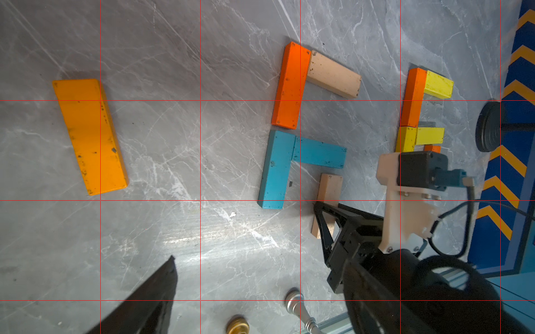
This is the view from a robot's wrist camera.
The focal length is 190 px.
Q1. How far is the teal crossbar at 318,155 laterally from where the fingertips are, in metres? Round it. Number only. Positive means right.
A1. 0.08

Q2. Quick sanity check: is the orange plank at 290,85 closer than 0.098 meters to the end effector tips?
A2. No.

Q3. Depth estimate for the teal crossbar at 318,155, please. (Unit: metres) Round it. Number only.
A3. 0.25

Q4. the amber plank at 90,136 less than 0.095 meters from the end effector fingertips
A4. No.

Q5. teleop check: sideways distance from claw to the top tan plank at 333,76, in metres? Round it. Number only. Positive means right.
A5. 0.09

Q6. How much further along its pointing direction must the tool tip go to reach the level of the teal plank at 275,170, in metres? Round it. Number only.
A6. 0.14

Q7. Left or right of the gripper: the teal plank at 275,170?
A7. right

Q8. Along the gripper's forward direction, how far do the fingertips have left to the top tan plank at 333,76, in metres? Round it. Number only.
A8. 0.20

